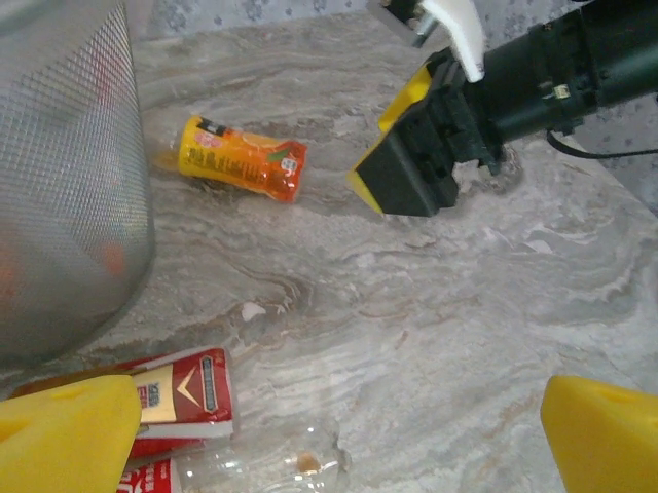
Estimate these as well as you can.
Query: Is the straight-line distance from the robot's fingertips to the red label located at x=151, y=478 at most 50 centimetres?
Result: yes
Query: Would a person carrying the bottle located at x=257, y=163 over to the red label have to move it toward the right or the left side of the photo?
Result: left
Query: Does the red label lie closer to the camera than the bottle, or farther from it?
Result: closer
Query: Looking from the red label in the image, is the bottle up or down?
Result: up
